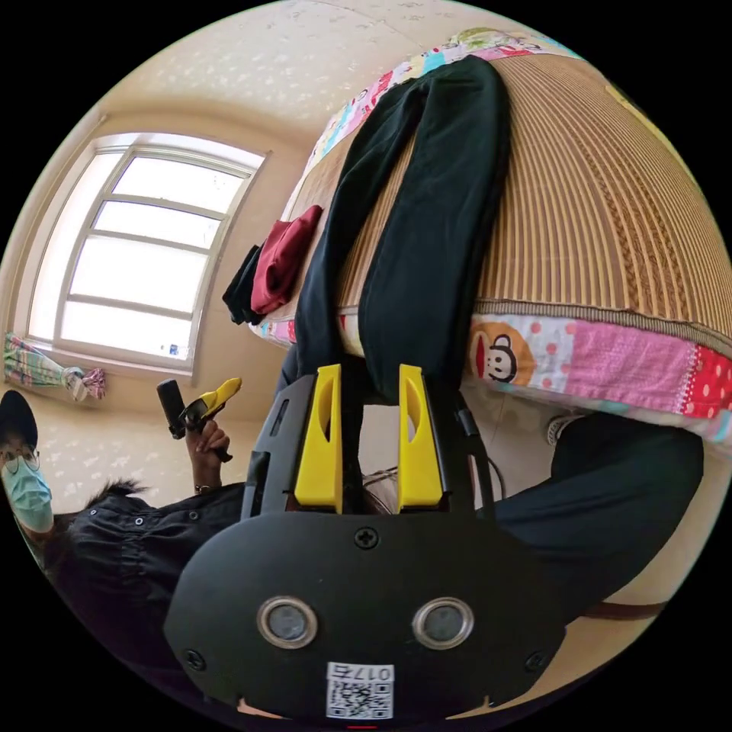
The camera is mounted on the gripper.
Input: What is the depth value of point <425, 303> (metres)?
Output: Around 0.202 metres.
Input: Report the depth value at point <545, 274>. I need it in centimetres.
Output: Roughly 12.3 centimetres.
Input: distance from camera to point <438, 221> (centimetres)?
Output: Approximately 19.6 centimetres.
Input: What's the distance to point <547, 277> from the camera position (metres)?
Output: 0.123 metres or so.
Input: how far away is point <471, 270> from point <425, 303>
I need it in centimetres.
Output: Somewhere around 5.6 centimetres.
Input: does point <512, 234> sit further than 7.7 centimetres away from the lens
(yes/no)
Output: Yes
